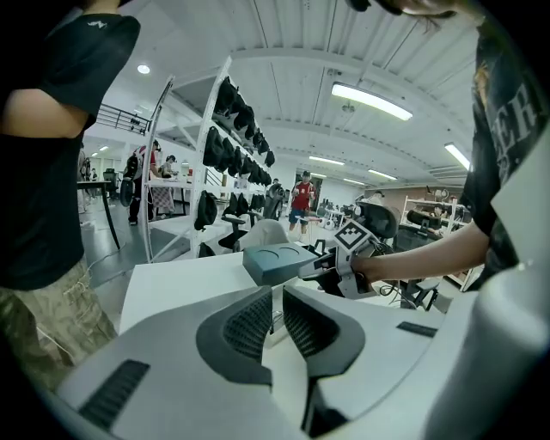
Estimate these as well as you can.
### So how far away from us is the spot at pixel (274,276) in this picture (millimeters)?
369 mm from the camera.

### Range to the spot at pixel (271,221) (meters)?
The spot at pixel (271,221) sits about 1.239 m away.

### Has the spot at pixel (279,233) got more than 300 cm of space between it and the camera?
No.

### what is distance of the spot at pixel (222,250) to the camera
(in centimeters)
The camera is 132.8 cm from the spot at pixel (222,250).

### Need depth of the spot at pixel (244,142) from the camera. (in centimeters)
Maybe 153.8 cm.

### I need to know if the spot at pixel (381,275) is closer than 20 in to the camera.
Yes.

